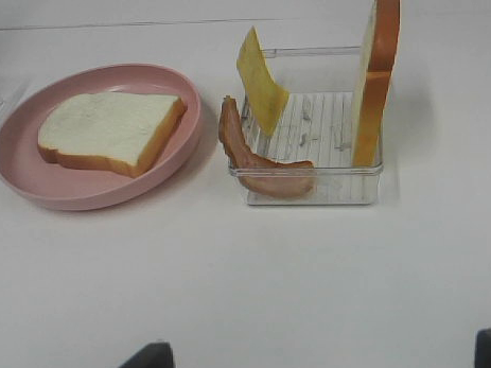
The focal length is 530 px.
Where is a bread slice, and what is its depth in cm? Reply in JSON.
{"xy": [116, 132], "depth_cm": 51.4}
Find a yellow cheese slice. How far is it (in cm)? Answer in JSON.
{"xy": [268, 98], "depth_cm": 54.4}
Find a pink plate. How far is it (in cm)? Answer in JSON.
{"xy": [54, 186], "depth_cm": 50.3}
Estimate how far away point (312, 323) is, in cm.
39.9
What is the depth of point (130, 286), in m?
0.431
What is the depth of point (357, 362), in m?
0.377
